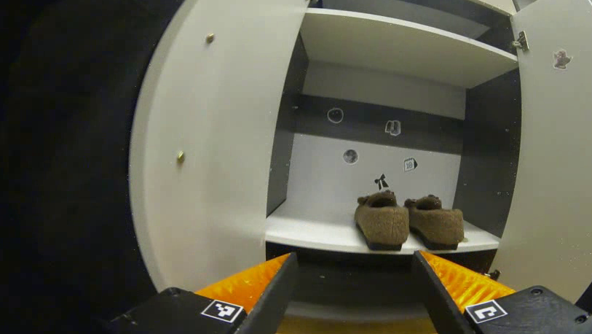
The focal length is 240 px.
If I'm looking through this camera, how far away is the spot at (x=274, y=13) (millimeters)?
About 224 mm.

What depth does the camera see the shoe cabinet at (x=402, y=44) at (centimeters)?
About 39.2 cm.

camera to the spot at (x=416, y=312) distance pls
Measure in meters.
About 0.337 m.

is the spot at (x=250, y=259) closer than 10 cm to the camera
No.

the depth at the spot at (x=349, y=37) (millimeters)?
About 420 mm.

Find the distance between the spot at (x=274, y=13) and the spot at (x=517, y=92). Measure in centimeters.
About 48.2 cm.

